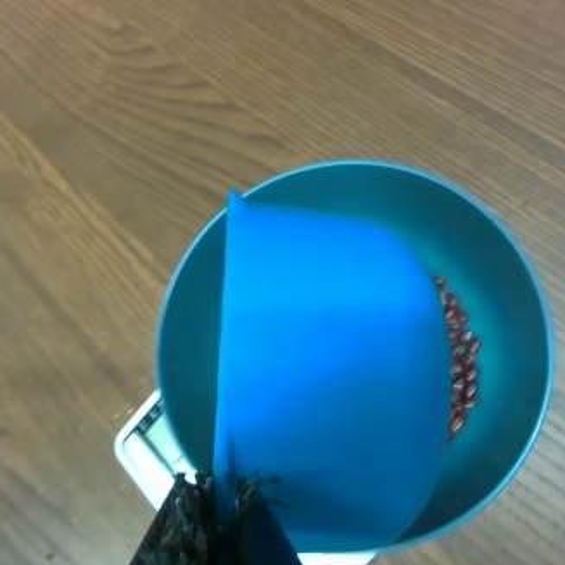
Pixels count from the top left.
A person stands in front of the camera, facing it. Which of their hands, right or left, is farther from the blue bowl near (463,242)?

Right

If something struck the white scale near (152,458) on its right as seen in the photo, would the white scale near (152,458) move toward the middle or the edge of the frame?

The edge

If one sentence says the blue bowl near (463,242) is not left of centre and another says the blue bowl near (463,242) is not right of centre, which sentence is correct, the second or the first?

The first

